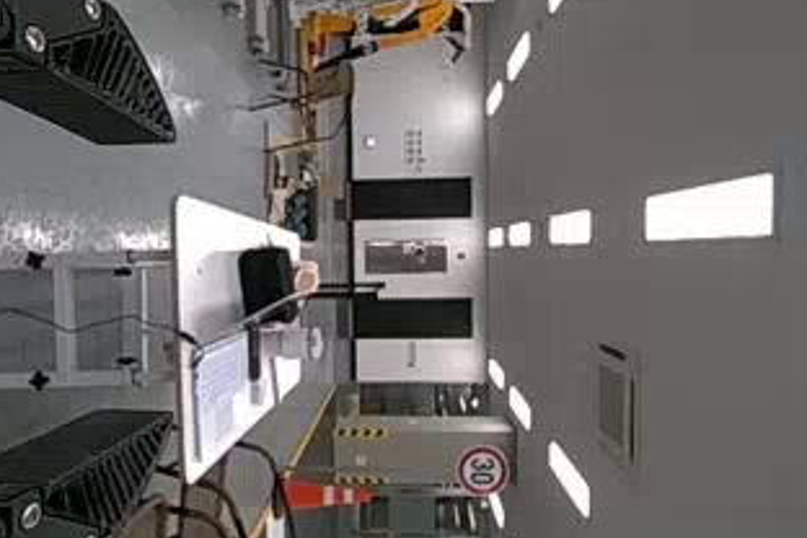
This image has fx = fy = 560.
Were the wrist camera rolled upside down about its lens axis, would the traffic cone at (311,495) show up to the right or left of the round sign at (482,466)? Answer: right
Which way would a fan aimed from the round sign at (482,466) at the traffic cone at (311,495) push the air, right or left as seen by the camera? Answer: left
